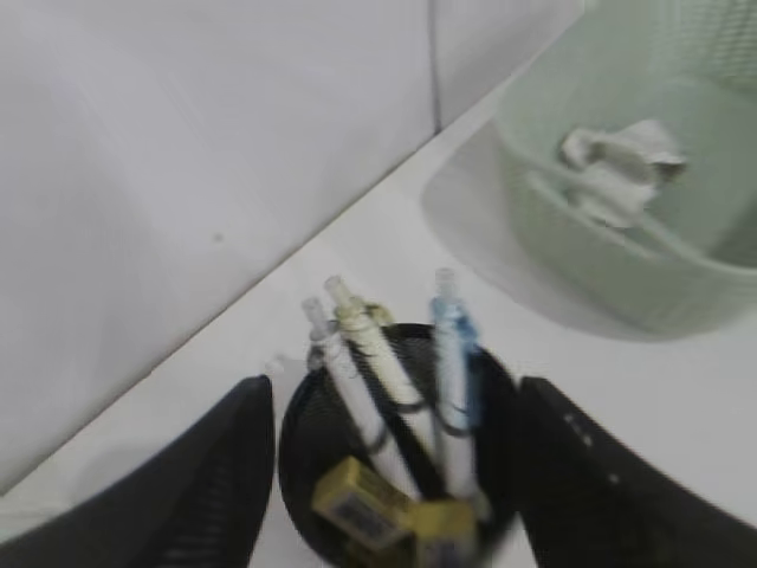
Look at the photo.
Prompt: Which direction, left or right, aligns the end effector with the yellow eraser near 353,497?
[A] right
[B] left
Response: B

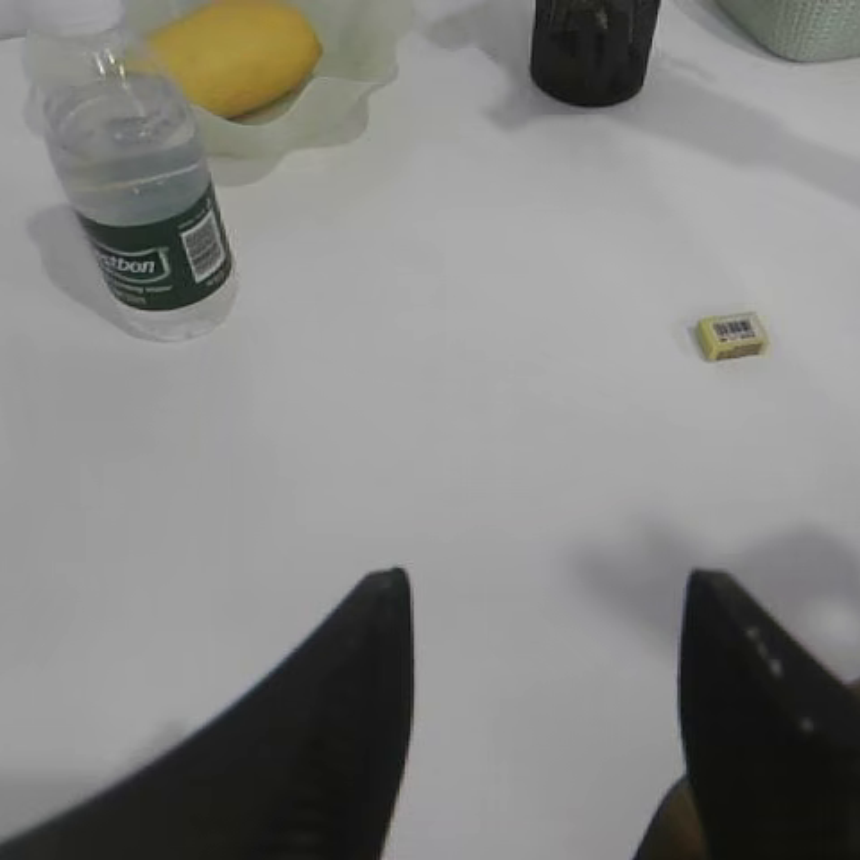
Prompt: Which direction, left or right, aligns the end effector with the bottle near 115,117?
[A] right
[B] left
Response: B

